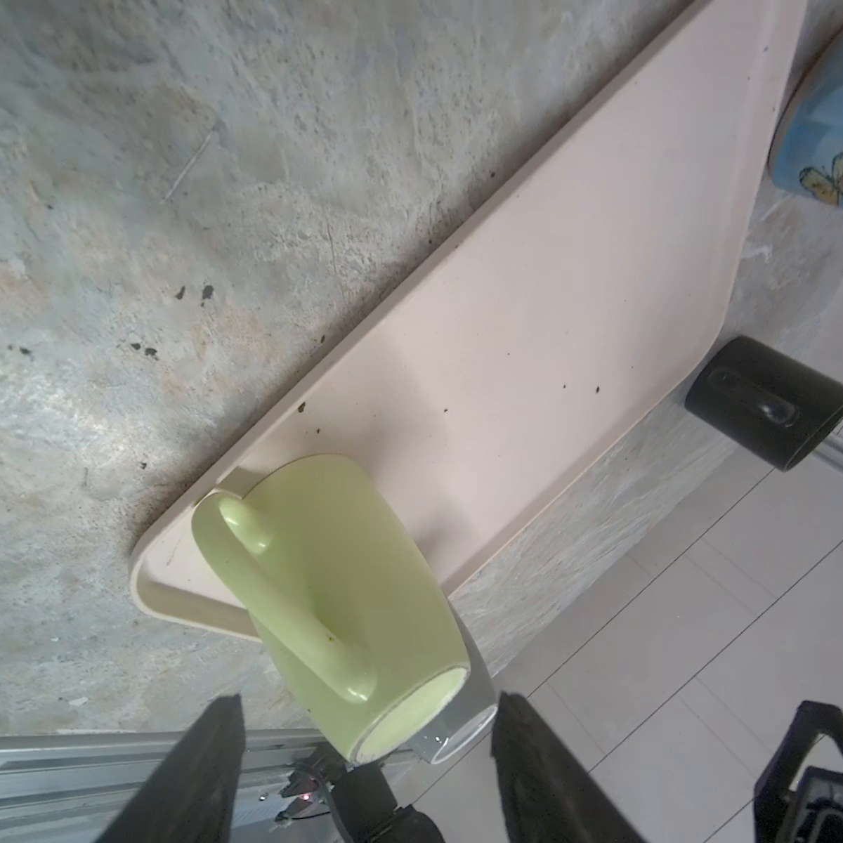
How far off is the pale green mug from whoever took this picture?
18.9 centimetres
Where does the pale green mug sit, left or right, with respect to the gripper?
left
